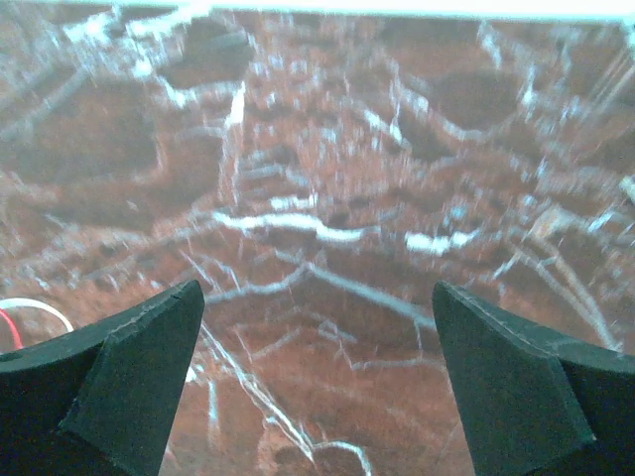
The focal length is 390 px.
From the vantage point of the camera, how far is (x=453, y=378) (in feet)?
0.42

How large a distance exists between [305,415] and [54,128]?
32.4cm

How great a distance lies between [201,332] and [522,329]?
8.13 inches

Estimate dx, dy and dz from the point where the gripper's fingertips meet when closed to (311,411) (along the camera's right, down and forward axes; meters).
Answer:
(0.000, 0.082, 0.080)

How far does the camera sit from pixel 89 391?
79mm

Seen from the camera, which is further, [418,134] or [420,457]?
[418,134]

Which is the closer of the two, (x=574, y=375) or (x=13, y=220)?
(x=574, y=375)

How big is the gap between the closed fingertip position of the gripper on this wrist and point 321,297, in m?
0.12

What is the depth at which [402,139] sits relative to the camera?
1.071 ft

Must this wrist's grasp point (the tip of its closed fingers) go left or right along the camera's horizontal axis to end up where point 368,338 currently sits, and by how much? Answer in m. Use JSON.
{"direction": "right", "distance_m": 0.037}

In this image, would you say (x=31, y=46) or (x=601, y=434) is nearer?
(x=601, y=434)

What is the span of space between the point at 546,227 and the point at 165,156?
0.30 metres

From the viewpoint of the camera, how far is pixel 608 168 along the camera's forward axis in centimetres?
30.7

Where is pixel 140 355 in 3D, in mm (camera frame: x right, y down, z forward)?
(-46, 30, 100)

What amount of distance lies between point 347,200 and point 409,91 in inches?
5.22

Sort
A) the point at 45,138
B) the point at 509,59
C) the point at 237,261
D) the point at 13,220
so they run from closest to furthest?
the point at 237,261 → the point at 13,220 → the point at 45,138 → the point at 509,59

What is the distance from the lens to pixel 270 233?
286mm

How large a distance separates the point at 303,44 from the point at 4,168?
0.949ft

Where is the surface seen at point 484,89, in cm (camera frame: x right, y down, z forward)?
(15.0, -13.8, 35.2)

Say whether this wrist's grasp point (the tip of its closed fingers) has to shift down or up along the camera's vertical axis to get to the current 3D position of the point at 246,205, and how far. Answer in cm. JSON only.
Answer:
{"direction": "up", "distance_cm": 4.5}

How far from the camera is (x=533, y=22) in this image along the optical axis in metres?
0.39

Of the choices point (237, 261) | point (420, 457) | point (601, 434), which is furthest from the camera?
point (237, 261)

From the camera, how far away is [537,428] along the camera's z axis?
0.08 metres

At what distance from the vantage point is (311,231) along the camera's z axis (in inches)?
11.28

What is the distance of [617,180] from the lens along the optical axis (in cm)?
30.1

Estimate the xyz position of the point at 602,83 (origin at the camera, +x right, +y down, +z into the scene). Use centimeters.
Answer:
(25.8, -14.3, 35.1)

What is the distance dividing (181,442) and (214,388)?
3.4 cm
